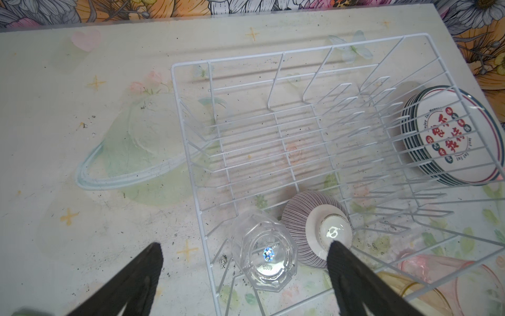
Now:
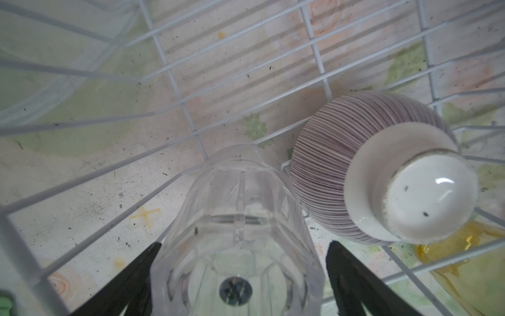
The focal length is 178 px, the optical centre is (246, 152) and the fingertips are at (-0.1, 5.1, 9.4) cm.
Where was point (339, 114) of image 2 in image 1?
[302, 199]
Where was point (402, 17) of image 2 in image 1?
[326, 161]
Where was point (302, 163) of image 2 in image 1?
[287, 220]
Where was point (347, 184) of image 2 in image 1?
[306, 227]
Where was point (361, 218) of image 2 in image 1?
[312, 242]
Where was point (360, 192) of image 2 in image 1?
[312, 229]
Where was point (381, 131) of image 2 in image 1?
[317, 206]
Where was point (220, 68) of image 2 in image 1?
[246, 170]
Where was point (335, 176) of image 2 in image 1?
[301, 224]
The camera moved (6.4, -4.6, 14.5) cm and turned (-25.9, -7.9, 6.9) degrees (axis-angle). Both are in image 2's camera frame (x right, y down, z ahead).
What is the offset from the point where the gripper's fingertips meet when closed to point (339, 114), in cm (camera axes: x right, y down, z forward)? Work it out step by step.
Same point in image 1: (302, 199)
Lens distortion: small
Without the rotation = (302, 199) rotated by (25.9, 7.9, -6.9) degrees = (331, 108)
Shift in x = 331 − 339 = -8 px, too small to triangulate
Depth ≈ 11.7 cm
Right of the camera ≈ 6.2 cm
Down from the camera ≈ -2.3 cm
Offset = (right, down, depth) − fingertips = (6.2, -2.3, 11.7) − (-0.1, 5.1, 9.4) = (6.3, -7.4, 2.3) cm
Between the fingers? no
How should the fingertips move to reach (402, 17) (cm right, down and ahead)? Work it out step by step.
Same point in image 1: (326, 161)
Lens distortion: small, but non-square pixels can throw off triangulation
Depth ≈ 15.2 cm
Right of the camera ≈ 13.4 cm
Down from the camera ≈ -10.8 cm
Offset = (right, down, depth) − fingertips = (13.4, -10.8, 15.2) − (-0.1, 5.1, 9.4) = (13.5, -15.9, 5.8) cm
Between the fingers? no
